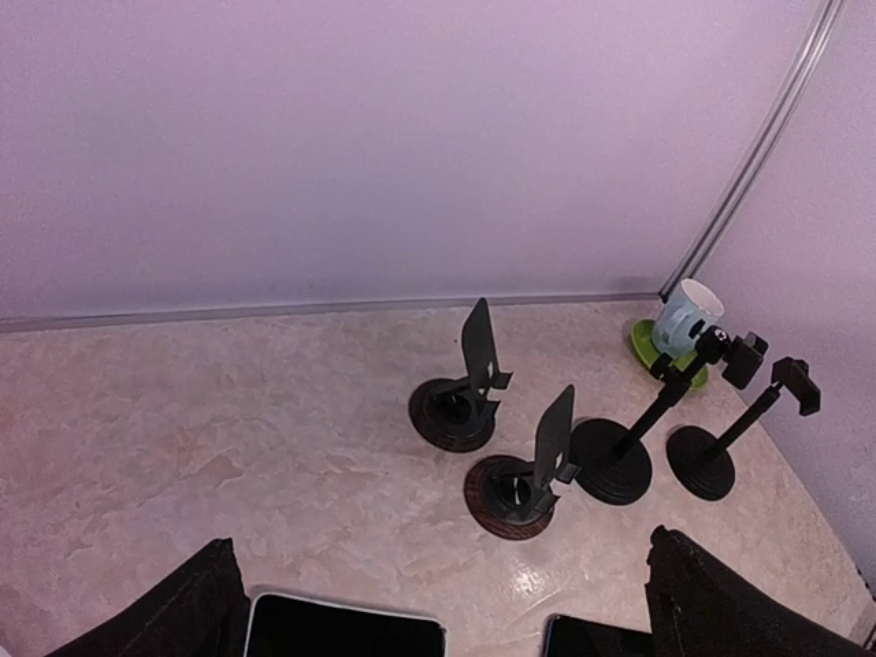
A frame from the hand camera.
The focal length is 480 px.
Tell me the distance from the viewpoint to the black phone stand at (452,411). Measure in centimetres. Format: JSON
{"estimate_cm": 50}
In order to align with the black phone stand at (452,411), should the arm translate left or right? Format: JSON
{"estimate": "right"}
